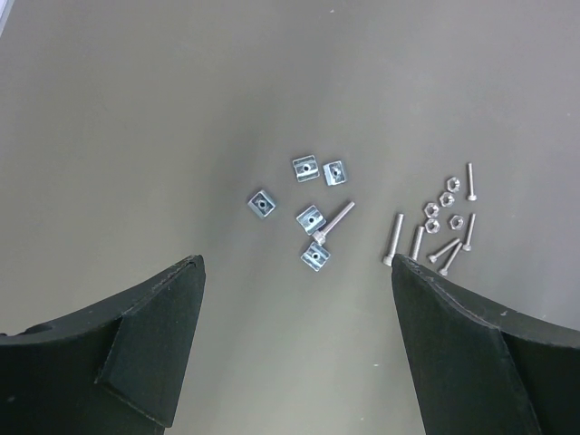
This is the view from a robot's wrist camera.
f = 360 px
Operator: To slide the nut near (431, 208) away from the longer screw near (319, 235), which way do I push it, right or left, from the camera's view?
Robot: right
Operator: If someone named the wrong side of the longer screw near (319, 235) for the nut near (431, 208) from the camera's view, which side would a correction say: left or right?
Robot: right
